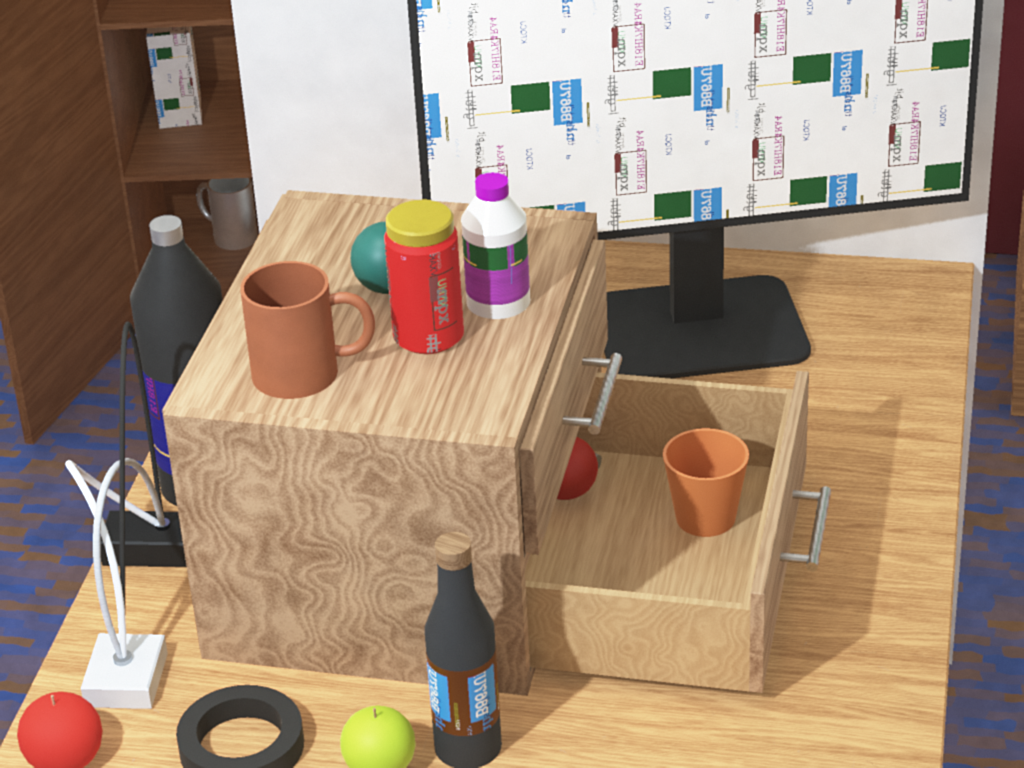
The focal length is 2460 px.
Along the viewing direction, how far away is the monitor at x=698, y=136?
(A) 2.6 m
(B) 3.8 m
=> (A) 2.6 m
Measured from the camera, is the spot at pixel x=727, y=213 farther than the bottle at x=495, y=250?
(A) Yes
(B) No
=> (A) Yes
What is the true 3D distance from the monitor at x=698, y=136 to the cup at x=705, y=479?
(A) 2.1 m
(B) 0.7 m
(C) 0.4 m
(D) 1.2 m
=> (C) 0.4 m
